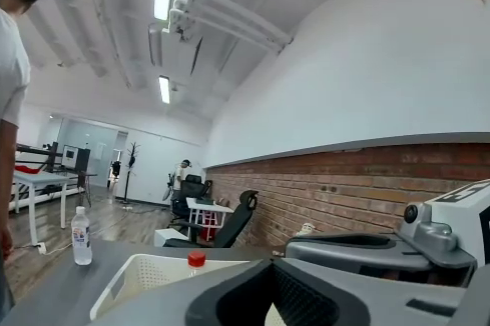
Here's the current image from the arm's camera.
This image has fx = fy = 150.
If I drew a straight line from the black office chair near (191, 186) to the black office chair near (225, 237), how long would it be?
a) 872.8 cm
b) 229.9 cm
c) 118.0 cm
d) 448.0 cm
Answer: b
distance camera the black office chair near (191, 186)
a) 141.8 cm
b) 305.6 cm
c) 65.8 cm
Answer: b
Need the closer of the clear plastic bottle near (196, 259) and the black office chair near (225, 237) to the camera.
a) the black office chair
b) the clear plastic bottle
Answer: b
